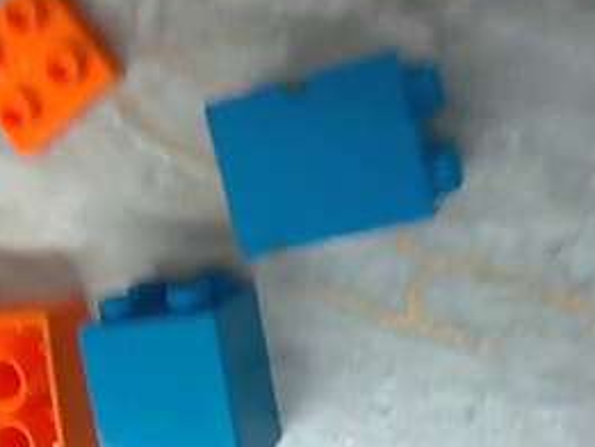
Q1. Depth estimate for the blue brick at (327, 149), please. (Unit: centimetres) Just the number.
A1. 16.9

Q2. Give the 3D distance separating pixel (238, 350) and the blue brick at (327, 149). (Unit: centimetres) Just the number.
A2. 4.9

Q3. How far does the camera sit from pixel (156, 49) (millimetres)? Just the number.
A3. 207

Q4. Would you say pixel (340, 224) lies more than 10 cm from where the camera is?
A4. Yes.

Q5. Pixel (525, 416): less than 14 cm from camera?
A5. No.

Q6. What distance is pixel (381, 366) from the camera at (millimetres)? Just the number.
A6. 205

